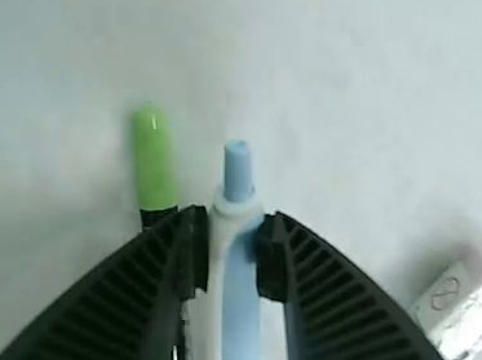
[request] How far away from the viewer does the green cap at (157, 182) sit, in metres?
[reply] around 0.167m
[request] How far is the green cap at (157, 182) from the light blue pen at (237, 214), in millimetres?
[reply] around 42mm
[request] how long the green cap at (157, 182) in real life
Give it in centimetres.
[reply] around 3.0cm
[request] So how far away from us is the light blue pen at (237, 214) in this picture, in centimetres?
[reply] around 13.3cm
